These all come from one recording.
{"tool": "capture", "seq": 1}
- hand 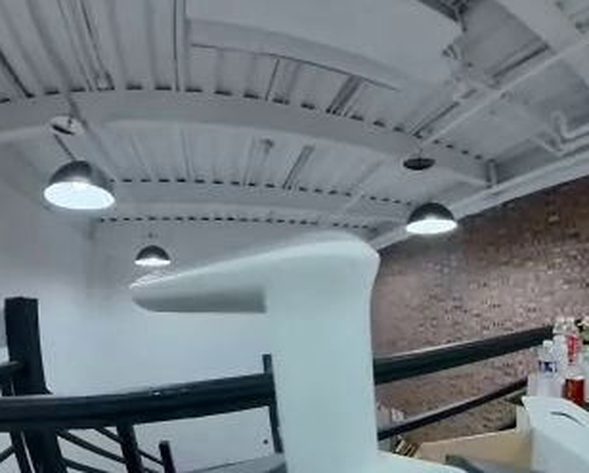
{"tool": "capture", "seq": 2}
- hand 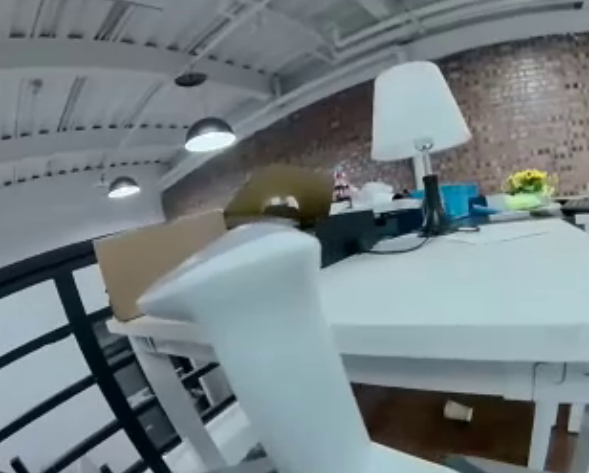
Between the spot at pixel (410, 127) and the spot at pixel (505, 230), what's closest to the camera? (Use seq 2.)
Pretty sure it's the spot at pixel (505, 230).

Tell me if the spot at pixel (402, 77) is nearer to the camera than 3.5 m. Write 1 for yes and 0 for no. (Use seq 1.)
1

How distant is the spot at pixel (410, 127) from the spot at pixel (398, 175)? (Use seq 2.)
Best guess: 2.83 m.

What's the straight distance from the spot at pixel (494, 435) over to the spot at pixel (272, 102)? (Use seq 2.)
Somewhere around 4.24 m.

